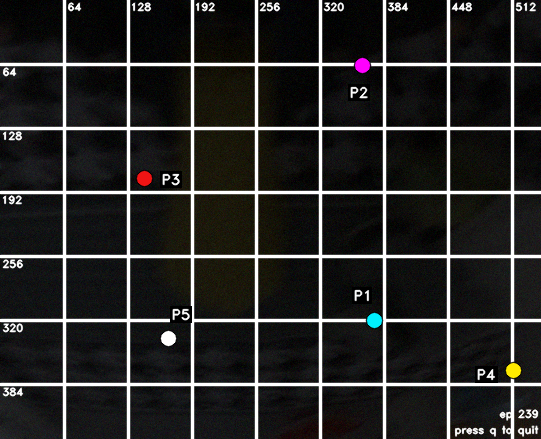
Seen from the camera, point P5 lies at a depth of 0.223m.
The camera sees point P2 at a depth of 0.124m.
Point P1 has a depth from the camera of 0.178m.
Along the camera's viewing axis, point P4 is 0.370m out.
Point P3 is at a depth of 0.144m.
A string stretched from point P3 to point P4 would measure 0.454m.
